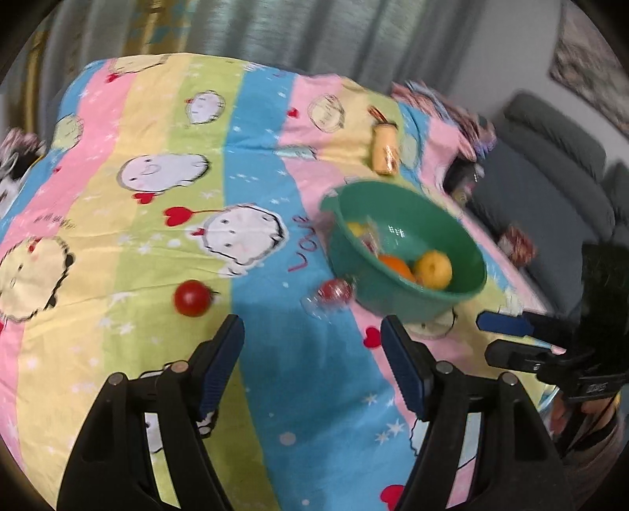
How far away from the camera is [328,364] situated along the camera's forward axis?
194mm

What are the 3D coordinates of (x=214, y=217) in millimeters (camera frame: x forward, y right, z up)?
(286, -129, 50)

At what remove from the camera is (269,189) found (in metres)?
0.368

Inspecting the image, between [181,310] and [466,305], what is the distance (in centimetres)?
35.8

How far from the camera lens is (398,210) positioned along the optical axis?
0.350 meters

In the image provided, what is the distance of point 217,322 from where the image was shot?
193 mm

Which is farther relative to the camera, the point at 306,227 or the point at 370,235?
the point at 306,227

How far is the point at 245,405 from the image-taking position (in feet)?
0.491

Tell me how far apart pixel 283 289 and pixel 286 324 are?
4.1 centimetres

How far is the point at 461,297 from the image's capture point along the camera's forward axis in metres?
0.192

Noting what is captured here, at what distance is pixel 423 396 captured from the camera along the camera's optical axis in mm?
62

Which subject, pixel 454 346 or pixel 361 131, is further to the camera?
pixel 361 131

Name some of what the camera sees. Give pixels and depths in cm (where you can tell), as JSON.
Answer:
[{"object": "green bowl", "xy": [393, 298], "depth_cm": 21.4}, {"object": "red tomato", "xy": [192, 297], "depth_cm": 18.0}, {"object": "grey sofa", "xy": [550, 176]}, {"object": "wrapped red fruit", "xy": [333, 293], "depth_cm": 22.4}, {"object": "yellow bottle", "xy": [385, 151], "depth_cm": 53.4}]

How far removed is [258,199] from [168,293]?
0.196 metres

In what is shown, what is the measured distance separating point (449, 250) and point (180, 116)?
555 mm

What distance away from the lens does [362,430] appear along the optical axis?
151mm

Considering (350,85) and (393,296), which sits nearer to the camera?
(393,296)

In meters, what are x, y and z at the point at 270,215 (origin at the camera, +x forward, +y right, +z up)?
(0.320, -0.061, 0.055)
